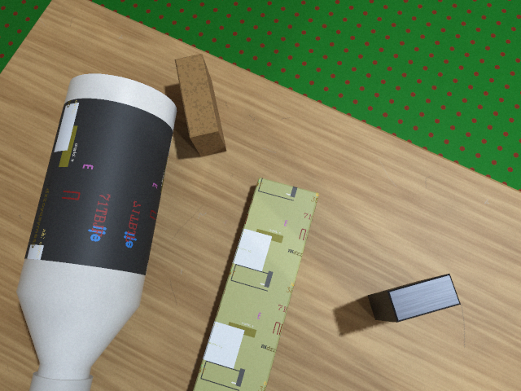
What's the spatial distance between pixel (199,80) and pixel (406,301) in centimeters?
17.6 cm
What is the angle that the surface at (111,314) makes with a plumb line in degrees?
27 degrees
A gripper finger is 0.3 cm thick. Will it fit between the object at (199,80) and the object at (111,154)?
Yes
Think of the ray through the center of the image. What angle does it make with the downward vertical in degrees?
15 degrees
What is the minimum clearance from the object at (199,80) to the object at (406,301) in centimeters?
13.1 cm
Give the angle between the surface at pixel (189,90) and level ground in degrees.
0 degrees
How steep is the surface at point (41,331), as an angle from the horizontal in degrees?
34 degrees
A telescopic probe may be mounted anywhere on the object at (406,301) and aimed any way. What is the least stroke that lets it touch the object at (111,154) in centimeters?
13.1 cm
